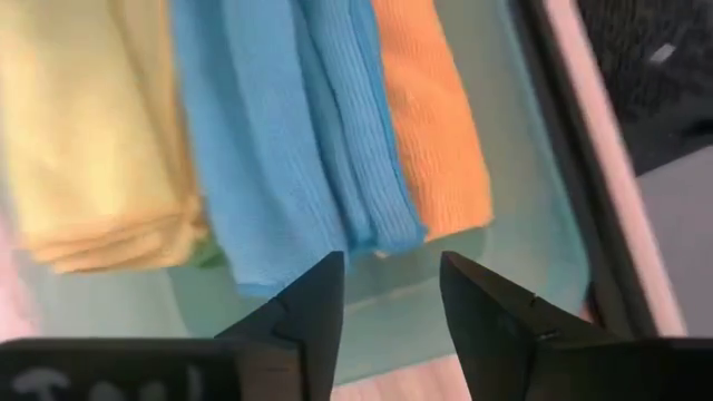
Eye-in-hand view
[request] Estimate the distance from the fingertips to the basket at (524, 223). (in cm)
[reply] 11.4 centimetres
